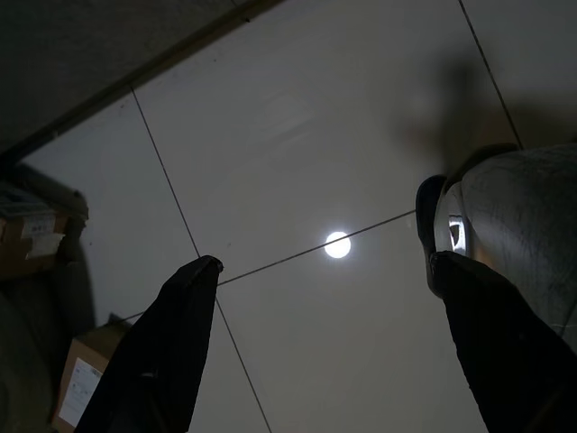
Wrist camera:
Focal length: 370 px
* **camera-to-spot at [55, 387] distance:** 67.3 centimetres.
* **the spot at [209, 192] observed depth:** 66.3 centimetres.
* **the spot at [359, 43] to the spot at [145, 133] straight line:** 40.5 centimetres.
* **viewer distance to the spot at [359, 43]:** 57.9 centimetres.
